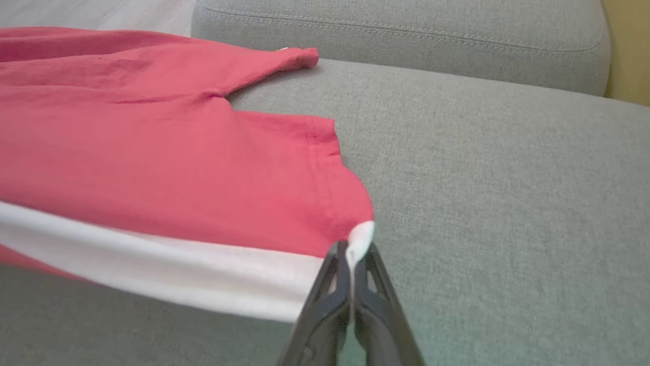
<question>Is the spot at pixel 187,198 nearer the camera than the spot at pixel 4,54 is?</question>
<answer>yes</answer>
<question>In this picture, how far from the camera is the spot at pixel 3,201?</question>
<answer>about 174 mm</answer>
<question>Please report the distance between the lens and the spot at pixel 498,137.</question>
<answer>about 233 mm</answer>
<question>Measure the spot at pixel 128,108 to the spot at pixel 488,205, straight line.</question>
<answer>about 241 mm</answer>
